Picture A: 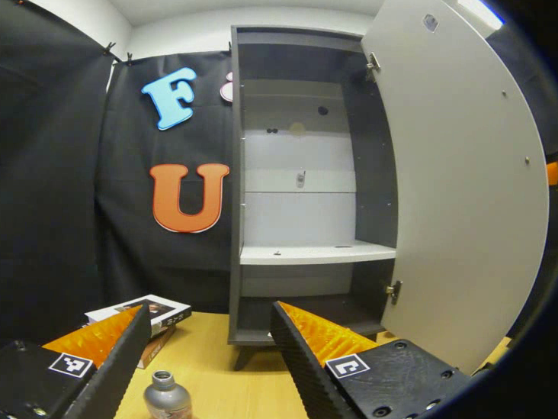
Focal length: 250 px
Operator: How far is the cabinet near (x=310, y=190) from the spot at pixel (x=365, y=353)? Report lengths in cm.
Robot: approx. 67.6 cm
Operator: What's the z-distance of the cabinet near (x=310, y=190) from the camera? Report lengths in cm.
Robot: approx. 74.3 cm
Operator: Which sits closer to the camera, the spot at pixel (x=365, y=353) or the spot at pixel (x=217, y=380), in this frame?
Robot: the spot at pixel (x=365, y=353)
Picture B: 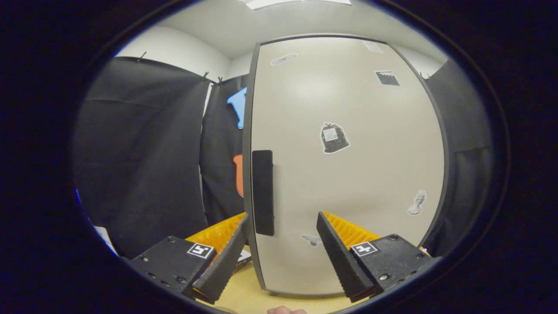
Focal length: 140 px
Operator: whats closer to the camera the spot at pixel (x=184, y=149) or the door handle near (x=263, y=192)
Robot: the door handle near (x=263, y=192)
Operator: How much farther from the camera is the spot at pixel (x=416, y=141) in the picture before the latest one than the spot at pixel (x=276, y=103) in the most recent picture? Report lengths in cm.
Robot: 16.4 cm
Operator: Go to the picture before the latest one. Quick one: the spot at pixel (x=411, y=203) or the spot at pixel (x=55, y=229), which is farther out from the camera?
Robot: the spot at pixel (x=55, y=229)
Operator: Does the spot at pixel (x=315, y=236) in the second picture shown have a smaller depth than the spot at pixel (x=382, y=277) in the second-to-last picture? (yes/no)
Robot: yes
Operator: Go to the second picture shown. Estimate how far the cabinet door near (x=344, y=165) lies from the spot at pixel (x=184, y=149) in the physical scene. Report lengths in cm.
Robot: approx. 90.8 cm
